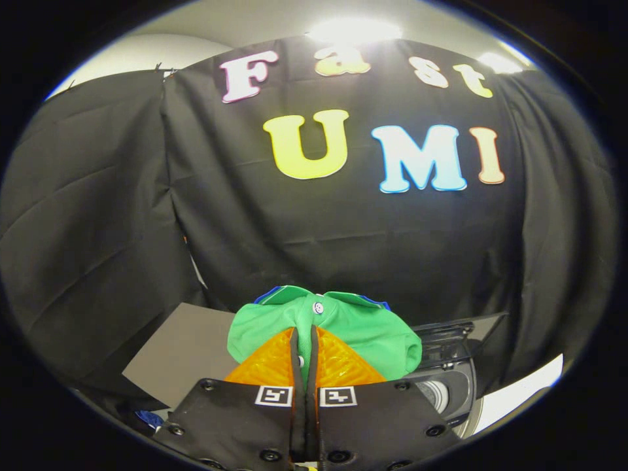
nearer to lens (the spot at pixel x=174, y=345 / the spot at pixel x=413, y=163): The spot at pixel x=174, y=345
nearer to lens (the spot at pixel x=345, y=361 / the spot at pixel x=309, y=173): The spot at pixel x=345, y=361
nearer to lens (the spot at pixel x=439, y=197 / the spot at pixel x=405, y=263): The spot at pixel x=439, y=197
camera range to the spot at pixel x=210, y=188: 82.1cm
